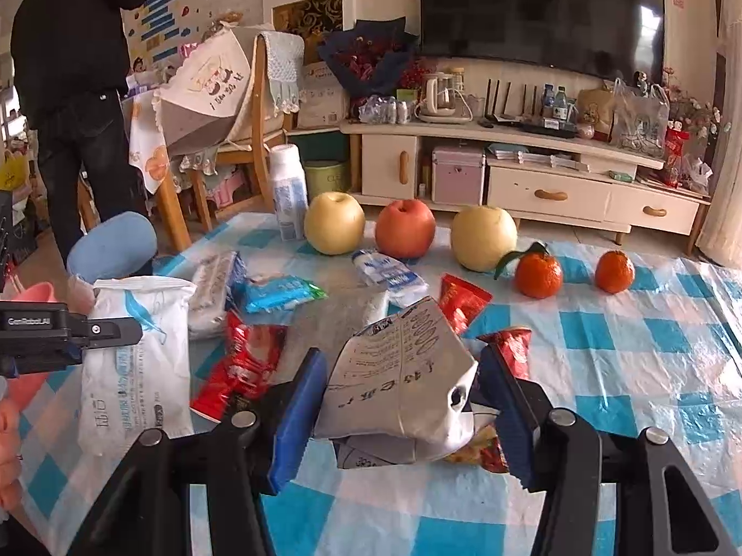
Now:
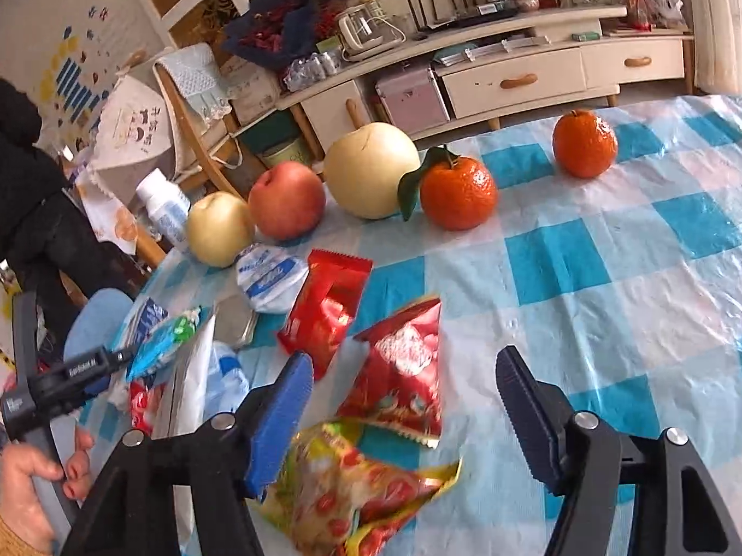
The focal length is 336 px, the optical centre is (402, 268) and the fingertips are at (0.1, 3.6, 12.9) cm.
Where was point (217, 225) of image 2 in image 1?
[345, 221]
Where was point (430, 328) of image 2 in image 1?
[527, 344]
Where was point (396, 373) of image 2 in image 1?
[515, 359]
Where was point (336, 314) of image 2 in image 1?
[460, 320]
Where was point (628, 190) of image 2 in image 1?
[631, 307]
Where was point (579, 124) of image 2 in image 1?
[617, 260]
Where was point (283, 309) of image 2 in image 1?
[403, 305]
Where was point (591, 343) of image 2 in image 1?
[603, 376]
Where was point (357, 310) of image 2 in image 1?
[470, 323]
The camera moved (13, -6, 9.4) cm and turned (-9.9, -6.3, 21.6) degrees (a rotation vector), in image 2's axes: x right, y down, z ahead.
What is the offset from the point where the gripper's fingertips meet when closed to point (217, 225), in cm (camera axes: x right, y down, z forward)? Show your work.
Match in image 1: (345, 221)
Lens distortion: too large to triangulate
Depth by eye ~ 30.1 cm
Right of the camera ~ -18.7 cm
Down from the camera ~ -4.3 cm
From the fingertips = (right, down, depth) - fingertips = (-18.7, -4.3, 30.1) - (0.1, 3.6, 12.9) = (-18.8, -7.9, 17.2) cm
Between the fingers? no
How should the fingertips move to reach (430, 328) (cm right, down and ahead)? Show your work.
Match in image 1: (527, 344)
Lens distortion: too large to triangulate
Depth by eye ~ 16.7 cm
Right of the camera = (x - centre x) * depth / focal length = (430 - 402) * 16.7 / 336 = 1.4 cm
Down from the camera = (y - centre y) * depth / focal length = (328 - 268) * 16.7 / 336 = 3.0 cm
From the fingertips = (right, down, depth) - fingertips = (1.4, 3.0, 16.7) - (0.1, 3.6, 12.9) = (1.3, -0.6, 3.8) cm
Between the fingers? no
